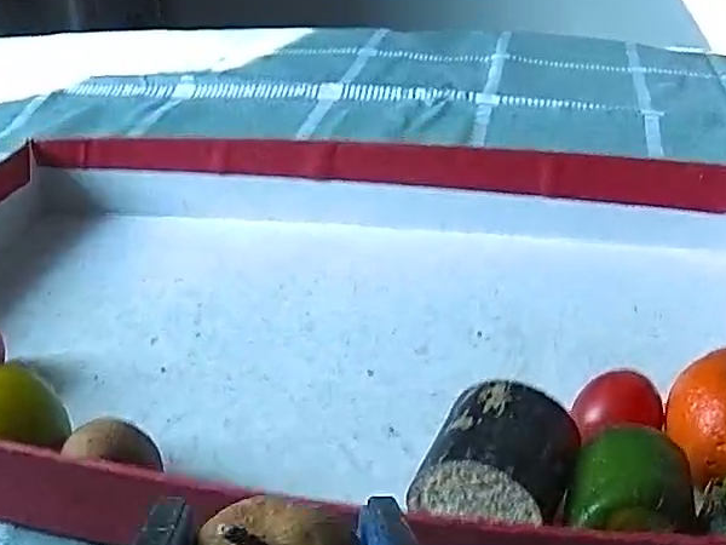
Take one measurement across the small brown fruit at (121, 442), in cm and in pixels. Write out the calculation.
Physical size ≈ 2.1 cm
Edges: (70, 435), (157, 447)
Size in pixels = √((157 - 70)² + (447 - 435)²) = 88 px
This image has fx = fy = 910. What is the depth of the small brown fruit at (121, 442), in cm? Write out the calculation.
Distance = focal length × physical size / size in pixels = 910 × 2.1 / 88 = 21.7 cm
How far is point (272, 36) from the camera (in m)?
0.636
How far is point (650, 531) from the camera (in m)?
0.173
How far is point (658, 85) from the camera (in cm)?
50.1
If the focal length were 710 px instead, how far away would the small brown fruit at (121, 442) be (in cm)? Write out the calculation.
Distance = focal length × physical size / size in pixels = 710 × 2.1 / 88 = 16.9 cm
